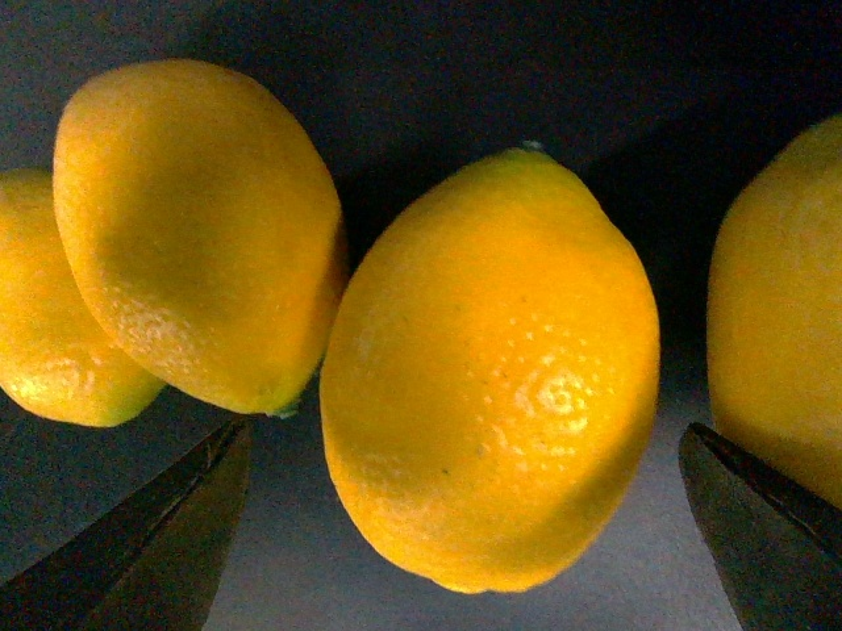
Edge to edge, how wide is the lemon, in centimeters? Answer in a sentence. I'd say 5.9 centimetres.
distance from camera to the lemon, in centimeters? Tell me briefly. 8.0 centimetres or so.
